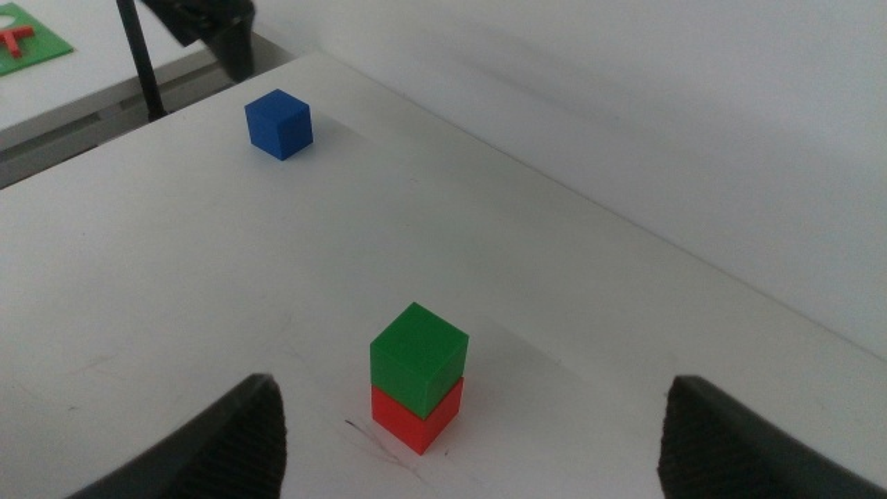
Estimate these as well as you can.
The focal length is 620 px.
To center the small matte bright red cube @ (417, 431) on the tool axis, the gripper moves 24 mm to the left and 211 mm down.
The depth of the small matte bright red cube @ (417, 431) is 462 mm.
